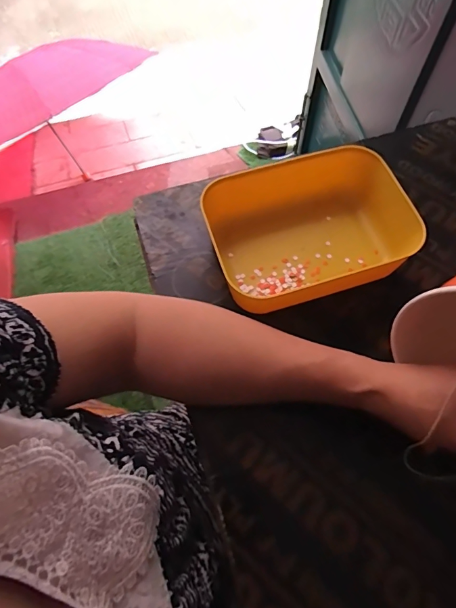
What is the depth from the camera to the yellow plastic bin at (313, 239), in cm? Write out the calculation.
Edges: (215, 254), (409, 197)
True size across the line of sight ≈ 20.2 cm
Size in pixels = √((409 − 215)² + (254 − 197)²) = 202 px
Focal length ≈ 390 px
Depth = focal length × true size ÷ size in pixels = 390 × 20.2 ÷ 202 = 39.0 cm
